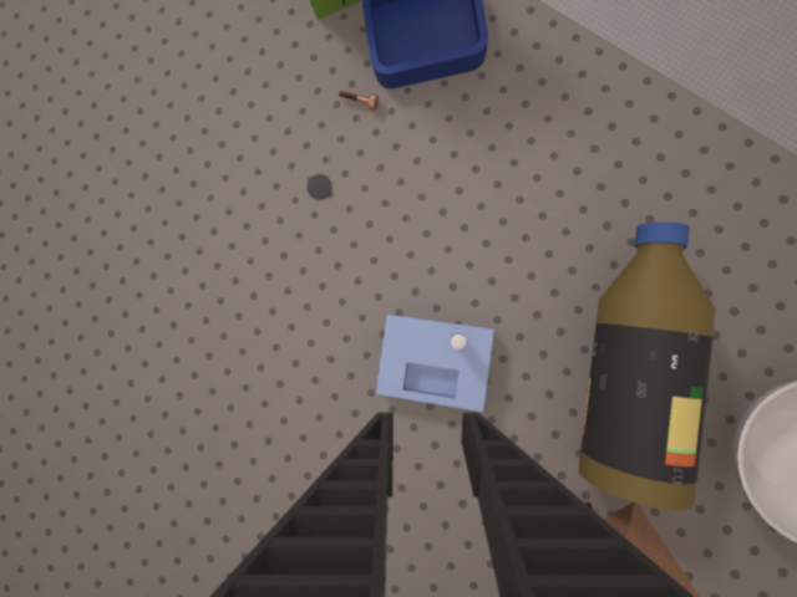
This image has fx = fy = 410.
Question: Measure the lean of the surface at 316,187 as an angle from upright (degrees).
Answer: 90 degrees.

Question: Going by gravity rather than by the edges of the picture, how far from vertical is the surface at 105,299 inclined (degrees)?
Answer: 90 degrees.

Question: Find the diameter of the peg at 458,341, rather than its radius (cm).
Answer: 1.0 cm.

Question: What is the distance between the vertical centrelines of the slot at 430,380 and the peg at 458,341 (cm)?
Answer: 3.6 cm.

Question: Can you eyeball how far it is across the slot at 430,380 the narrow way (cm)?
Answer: 2.1 cm.

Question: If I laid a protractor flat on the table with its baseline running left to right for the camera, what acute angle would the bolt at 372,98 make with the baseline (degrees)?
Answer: 19 degrees.

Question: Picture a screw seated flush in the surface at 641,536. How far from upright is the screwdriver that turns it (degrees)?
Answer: 54 degrees.

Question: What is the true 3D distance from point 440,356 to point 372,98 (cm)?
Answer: 21.2 cm.

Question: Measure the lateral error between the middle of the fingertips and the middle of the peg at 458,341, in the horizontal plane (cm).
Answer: 2.3 cm.

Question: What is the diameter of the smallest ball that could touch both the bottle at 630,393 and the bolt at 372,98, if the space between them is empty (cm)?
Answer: 21.8 cm.

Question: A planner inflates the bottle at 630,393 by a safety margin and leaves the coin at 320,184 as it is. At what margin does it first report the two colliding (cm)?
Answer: 22.2 cm.

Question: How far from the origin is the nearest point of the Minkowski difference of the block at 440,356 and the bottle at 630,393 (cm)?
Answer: 6.7 cm.

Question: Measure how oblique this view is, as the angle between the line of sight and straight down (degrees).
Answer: 8 degrees.

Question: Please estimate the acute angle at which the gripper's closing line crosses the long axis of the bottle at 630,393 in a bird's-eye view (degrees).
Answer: 82 degrees.

